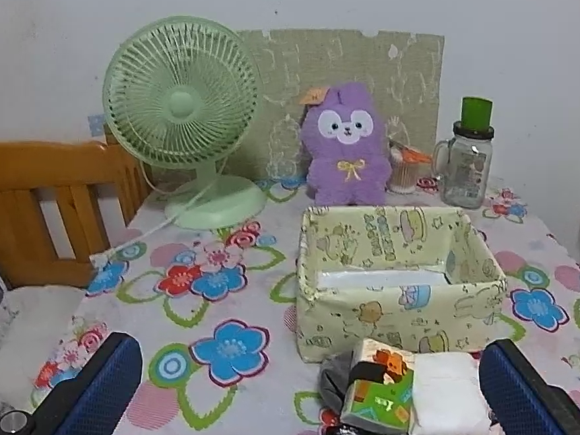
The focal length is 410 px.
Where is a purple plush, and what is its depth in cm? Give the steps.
Location: (342, 132)
Endpoints: (309, 152), (386, 140)
Span in the image = √((386 - 309)² + (152 - 140)²) = 78 px
Real span ≈ 13.2 cm
Distance from the camera = focal length · real span / span in the image = 410 · 13.2 / 78 = 69.4 cm
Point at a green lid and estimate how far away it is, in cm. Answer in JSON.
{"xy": [474, 108], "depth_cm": 60.3}
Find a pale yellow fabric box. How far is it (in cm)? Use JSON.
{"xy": [445, 313], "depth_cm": 35.5}
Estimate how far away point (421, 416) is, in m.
0.290
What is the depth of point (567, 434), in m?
0.062
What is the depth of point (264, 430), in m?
0.326
